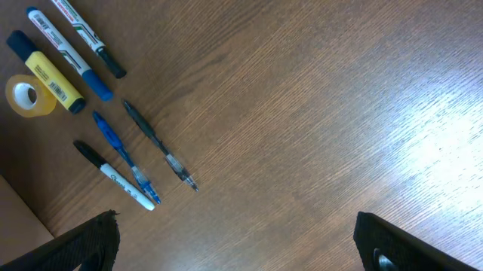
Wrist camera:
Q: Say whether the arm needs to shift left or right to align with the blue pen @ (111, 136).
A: Left, no doubt.
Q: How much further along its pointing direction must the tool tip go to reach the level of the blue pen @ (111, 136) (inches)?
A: It's 8.2 in.
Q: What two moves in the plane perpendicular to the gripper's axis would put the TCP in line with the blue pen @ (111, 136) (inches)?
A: To center the blue pen @ (111, 136) on the tool axis, the gripper moves 6.5 in to the left and 2.3 in down.
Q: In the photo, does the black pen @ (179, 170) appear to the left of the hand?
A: Yep
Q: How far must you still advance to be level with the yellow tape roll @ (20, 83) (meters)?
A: 0.234 m ahead.
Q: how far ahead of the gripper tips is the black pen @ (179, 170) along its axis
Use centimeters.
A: 19.1 cm along the approach axis.
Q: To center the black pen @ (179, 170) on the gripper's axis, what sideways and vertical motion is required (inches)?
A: Go 3.0 in to the left and 3.9 in down.
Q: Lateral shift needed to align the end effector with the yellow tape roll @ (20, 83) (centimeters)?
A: Close to 28.0 cm to the left.
